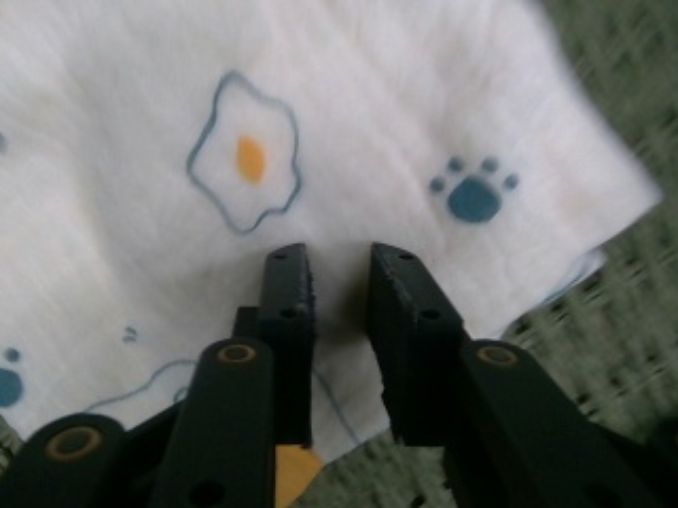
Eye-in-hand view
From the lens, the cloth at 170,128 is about 8.1 cm away.
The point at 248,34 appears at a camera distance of 9.4 cm.
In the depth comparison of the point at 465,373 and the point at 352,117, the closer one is the point at 465,373.
